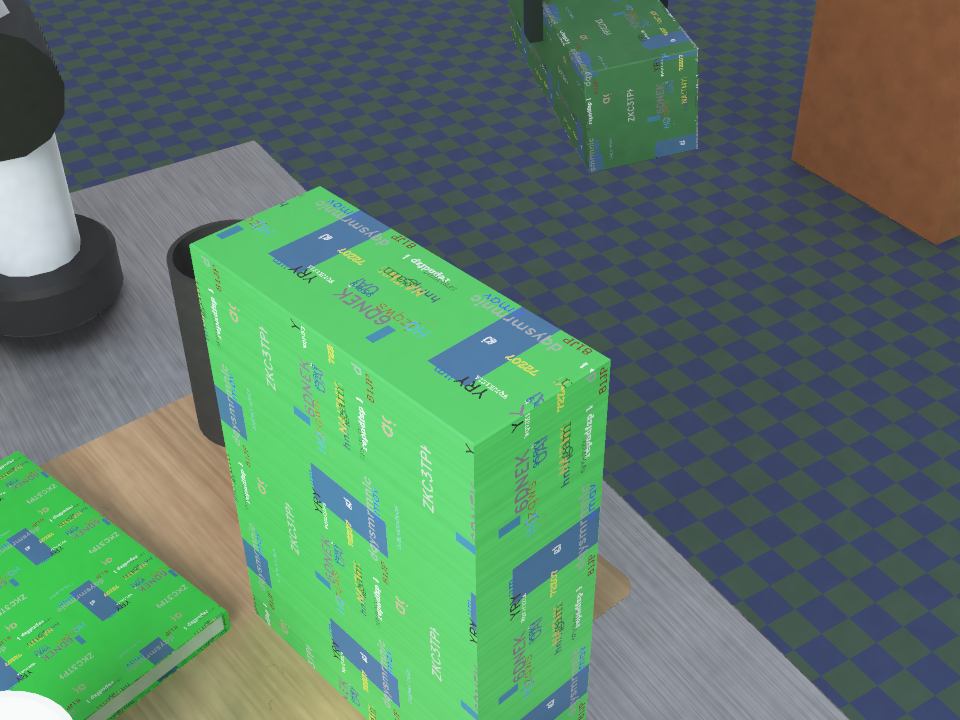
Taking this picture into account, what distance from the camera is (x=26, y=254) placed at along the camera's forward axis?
2.609 feet

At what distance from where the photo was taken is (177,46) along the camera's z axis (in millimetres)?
3278

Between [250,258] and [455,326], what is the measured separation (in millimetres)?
91

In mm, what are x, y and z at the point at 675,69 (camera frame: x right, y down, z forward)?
(128, -190, 823)

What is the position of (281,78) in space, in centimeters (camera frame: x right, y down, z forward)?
(-49.2, -69.8, 312.4)

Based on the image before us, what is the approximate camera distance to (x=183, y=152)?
9.290 feet

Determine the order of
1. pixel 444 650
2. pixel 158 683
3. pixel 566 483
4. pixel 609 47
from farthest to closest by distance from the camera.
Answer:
1. pixel 609 47
2. pixel 158 683
3. pixel 444 650
4. pixel 566 483

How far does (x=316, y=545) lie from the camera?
0.532 metres

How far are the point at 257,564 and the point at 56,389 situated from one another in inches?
9.64

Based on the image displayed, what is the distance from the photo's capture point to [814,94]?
2.643 metres

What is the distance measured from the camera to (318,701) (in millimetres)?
587

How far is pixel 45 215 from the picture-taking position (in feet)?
2.587

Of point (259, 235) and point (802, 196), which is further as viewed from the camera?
point (802, 196)

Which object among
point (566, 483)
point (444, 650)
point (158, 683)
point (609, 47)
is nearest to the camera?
point (566, 483)

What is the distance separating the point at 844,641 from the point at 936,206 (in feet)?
3.540

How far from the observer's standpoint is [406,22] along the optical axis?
3385 millimetres

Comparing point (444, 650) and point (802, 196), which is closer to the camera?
point (444, 650)

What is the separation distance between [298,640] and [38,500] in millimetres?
177

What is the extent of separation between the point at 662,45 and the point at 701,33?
102.78 inches

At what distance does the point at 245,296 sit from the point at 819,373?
184.2cm

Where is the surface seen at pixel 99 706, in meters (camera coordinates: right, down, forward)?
(-0.172, 0.157, 0.569)

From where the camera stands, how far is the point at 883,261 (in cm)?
246.0

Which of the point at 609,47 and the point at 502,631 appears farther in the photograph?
the point at 609,47
